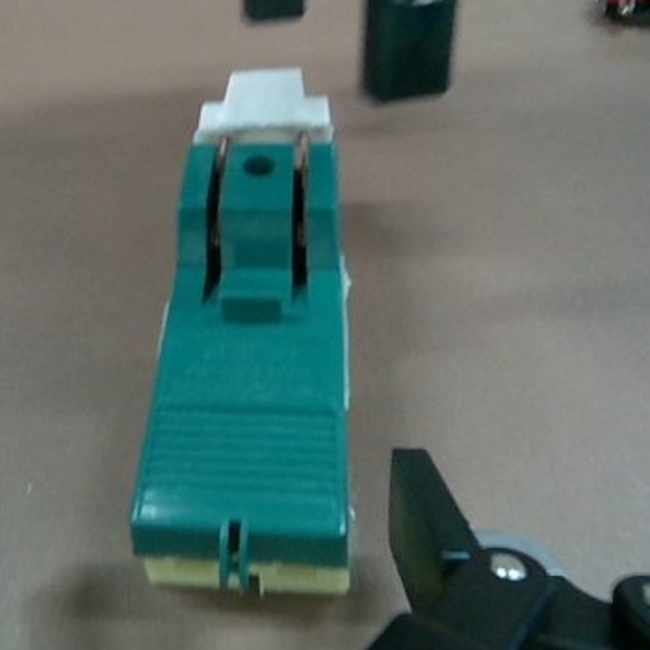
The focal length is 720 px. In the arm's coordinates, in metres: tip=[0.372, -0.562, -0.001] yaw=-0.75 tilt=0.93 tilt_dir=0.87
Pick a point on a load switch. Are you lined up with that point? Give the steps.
Load switch: pixel (247, 389)
Where the gripper would land if it went straight down: (187, 491)
Offset right in the image ~ 0.015 m
Offset up in the image ~ 0.013 m
Image right, in the arm's axes = (cos(yaw), sin(yaw)) = (cos(-0.75), sin(-0.75)) = (0.732, -0.682)
Image up, in the arm's axes = (-sin(yaw), cos(yaw)) = (0.682, 0.732)
Move = offset right * image right + offset up * image up = 0.015 * (0.732, -0.682) + 0.013 * (0.682, 0.732) = (0.020, -0.001) m
Target = tip + move = (0.372, -0.562) + (0.020, -0.001) = (0.392, -0.563) m
Length of the move = sqrt(0.020**2 + (-0.001)**2) = 0.02002 m
Lined up (within 0.02 m)? 0.02002 >= 0.02, so no
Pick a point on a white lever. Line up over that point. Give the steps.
White lever: pixel (264, 104)
Where the gripper would land if it went straight down: (187, 491)
Offset right in the image ~ 0.023 m
Offset up in the image ~ 0.098 m
Image right, in the arm's axes = (cos(yaw), sin(yaw)) = (cos(-0.75), sin(-0.75)) = (0.732, -0.682)
Image up, in the arm's axes = (-sin(yaw), cos(yaw)) = (0.682, 0.732)
Move = offset right * image right + offset up * image up = 0.023 * (0.732, -0.682) + 0.098 * (0.682, 0.732) = (0.084, 0.056) m
Target = tip + move = (0.372, -0.562) + (0.084, 0.056) = (0.456, -0.506) m
Length of the move = sqrt(0.084**2 + 0.056**2) = 0.101 m
Already lined up (within 0.02 m)? 0.101 >= 0.02, so no
